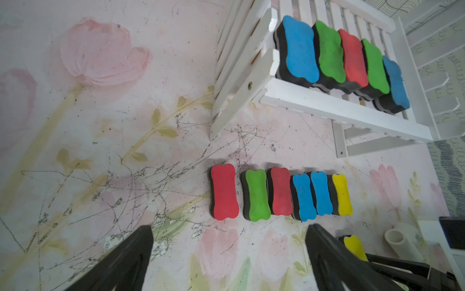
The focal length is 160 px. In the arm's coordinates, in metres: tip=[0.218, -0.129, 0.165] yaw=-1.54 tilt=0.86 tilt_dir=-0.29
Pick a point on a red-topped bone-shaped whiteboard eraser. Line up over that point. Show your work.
Red-topped bone-shaped whiteboard eraser: at (221, 174)
Spot straight below the gripper: (192, 215)
Error right in the picture: about 0.035 m
Error up in the picture: about 0.053 m
Picture right, in the arm's axes = (cos(yaw), sin(yaw)) = (cos(-1.54), sin(-1.54)) = (0.031, -1.000)
Picture up, in the arm's axes = (-sin(yaw), cos(yaw)) = (1.000, 0.031)
Move = error right * picture right + error up * picture up = 0.035 * (0.031, -1.000) + 0.053 * (1.000, 0.031) = (0.054, -0.033) m
Goal = tip + move = (0.218, -0.129) + (0.054, -0.033) = (0.272, -0.162) m
Distance to move = sqrt(0.054^2 + (-0.033)^2) = 0.063 m
Already lined up (within 0.02 m)? 0.063 >= 0.02, so no
